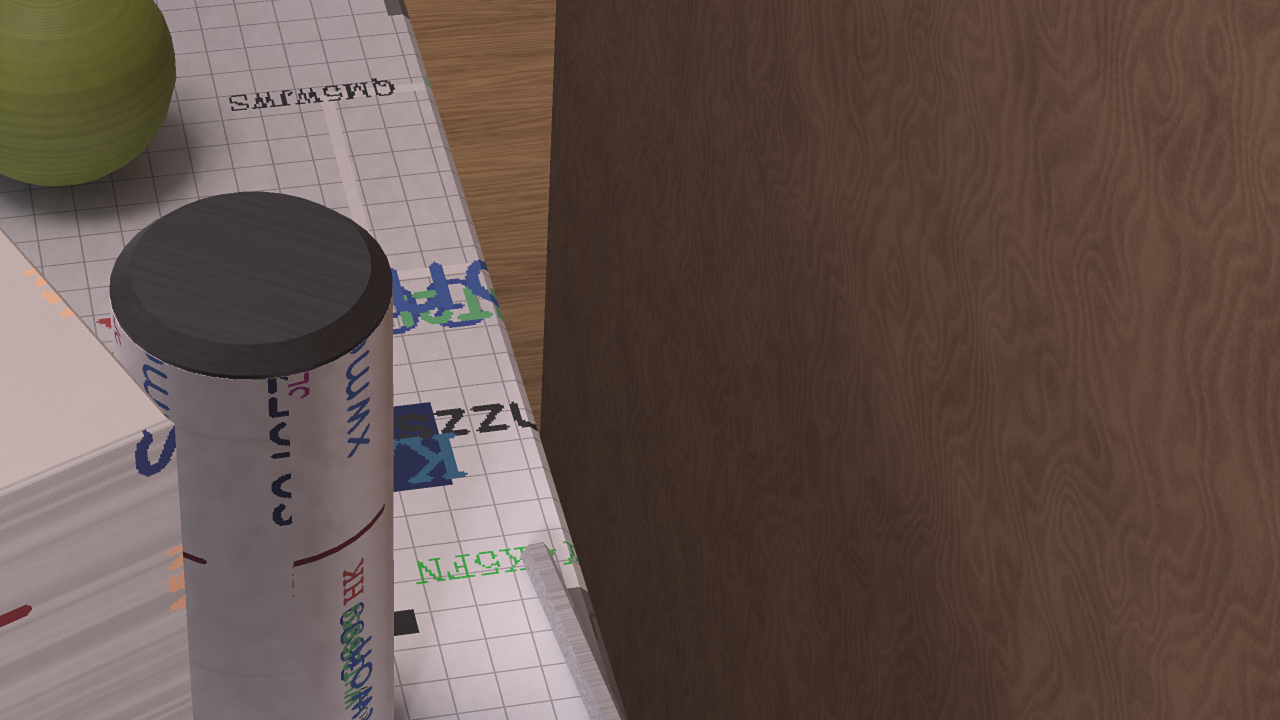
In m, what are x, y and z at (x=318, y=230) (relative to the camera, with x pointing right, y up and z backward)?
(-0.061, 0.025, -0.620)

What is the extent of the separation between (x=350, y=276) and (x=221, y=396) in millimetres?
34

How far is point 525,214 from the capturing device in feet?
6.09

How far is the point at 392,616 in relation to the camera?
26.39 inches

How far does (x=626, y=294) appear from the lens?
55.29 inches

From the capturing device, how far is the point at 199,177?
846mm

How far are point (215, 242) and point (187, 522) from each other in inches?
2.12

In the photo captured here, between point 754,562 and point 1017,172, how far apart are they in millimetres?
378

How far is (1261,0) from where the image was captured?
27.79 inches

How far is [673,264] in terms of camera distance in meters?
1.31

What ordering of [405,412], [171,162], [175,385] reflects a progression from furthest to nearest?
[171,162], [405,412], [175,385]

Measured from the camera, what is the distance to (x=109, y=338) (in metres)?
0.80

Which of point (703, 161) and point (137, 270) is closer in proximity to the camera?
point (137, 270)

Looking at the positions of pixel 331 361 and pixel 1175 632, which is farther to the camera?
pixel 1175 632

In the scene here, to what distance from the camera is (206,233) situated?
2.028 ft

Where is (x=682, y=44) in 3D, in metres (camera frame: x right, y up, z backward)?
(0.016, 0.120, -1.246)

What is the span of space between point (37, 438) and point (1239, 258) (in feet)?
1.14

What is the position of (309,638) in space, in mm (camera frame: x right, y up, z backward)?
(-65, -55, -643)

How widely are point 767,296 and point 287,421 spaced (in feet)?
1.87

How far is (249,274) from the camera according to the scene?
24.01 inches

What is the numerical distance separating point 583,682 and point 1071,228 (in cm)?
20.8

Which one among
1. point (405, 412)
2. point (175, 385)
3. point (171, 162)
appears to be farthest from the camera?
point (171, 162)
